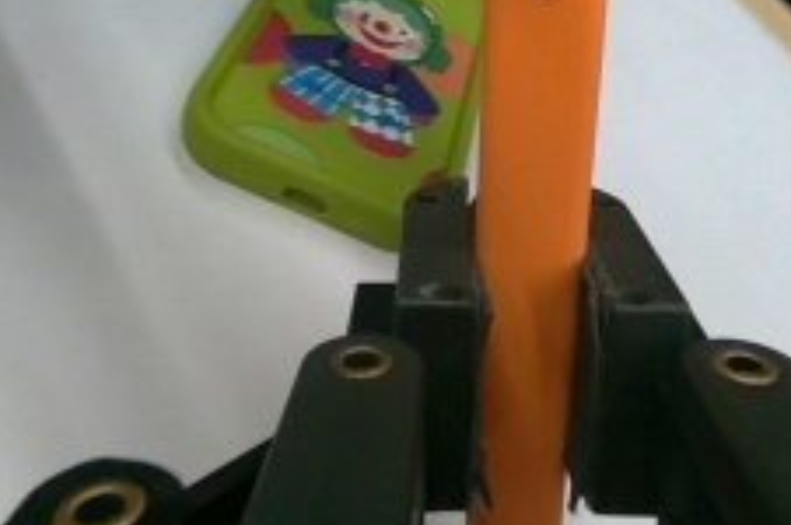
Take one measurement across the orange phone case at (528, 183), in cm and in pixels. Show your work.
Real size ≈ 1.1 cm
Edge pixels: (480, 181), (588, 187)
Size in the image = √((588 - 480)² + (187 - 181)²) = 108 px
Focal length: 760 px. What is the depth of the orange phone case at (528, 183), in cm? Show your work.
Depth = focal length × real size / size in the image = 760 × 1.1 / 108 = 7.7 cm
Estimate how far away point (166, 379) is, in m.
0.16
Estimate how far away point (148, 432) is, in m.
0.15
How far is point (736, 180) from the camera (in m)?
0.29
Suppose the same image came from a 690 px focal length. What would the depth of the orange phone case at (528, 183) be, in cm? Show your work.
Depth = focal length × real size / size in the image = 690 × 1.1 / 108 = 7.0 cm
